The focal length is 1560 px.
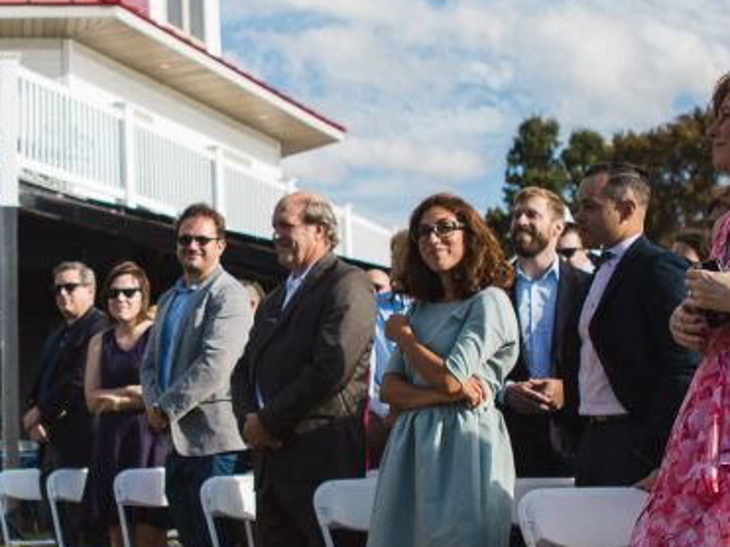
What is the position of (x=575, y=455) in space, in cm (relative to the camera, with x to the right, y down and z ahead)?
(92, 81, 709)

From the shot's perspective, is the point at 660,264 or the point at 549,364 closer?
the point at 660,264

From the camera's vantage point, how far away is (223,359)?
25.6ft

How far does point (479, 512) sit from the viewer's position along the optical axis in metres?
5.46

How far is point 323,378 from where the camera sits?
6408mm

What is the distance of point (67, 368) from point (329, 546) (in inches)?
171

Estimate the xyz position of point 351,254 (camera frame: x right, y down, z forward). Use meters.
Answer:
(-0.22, -0.27, 22.99)

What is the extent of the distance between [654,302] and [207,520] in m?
2.55

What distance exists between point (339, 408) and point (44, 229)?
11.2 meters

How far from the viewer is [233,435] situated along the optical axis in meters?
7.82

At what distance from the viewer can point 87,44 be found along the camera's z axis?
21.7m

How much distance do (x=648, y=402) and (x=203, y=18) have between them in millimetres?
20341

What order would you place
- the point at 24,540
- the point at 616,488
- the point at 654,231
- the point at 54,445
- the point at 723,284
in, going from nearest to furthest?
the point at 723,284
the point at 616,488
the point at 54,445
the point at 24,540
the point at 654,231

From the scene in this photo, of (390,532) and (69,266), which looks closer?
(390,532)

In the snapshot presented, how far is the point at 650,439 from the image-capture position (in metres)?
5.88

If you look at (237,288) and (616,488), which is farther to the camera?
(237,288)

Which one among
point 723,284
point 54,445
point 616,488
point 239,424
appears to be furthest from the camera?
point 54,445

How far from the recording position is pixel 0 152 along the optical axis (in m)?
15.6

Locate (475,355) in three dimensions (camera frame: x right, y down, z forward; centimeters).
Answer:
(39, 29, 565)

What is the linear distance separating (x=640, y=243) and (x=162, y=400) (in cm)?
274

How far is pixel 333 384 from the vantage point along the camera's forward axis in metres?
6.42

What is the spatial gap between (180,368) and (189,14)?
705 inches

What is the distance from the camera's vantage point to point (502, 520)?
18.0 ft
